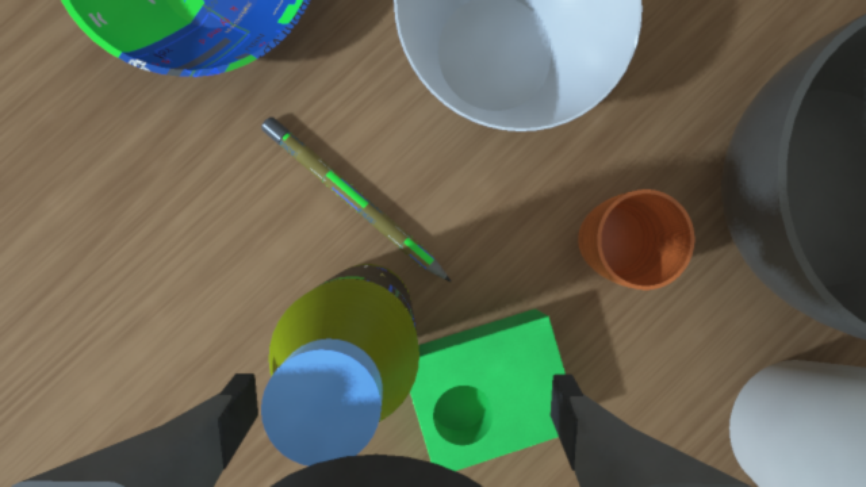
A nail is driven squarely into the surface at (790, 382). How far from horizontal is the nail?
9 degrees
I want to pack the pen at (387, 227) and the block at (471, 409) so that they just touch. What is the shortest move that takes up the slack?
3 centimetres
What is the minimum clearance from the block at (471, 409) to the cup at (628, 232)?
4 centimetres
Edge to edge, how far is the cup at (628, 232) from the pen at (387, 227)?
8 centimetres
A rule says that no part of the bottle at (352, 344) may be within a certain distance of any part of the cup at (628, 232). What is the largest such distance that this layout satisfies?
10 centimetres
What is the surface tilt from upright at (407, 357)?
22 degrees
